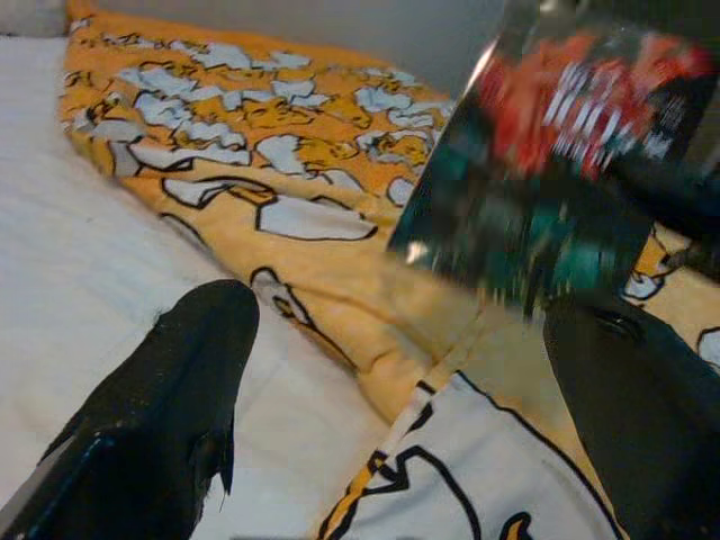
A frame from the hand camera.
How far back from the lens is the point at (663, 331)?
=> 8 centimeters.
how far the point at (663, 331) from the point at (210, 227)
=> Somewhere around 43 centimeters.
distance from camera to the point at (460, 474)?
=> Around 29 centimeters.
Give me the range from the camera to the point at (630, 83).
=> 29 centimeters.
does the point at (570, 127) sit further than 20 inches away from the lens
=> no
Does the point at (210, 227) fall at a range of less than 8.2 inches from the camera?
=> no
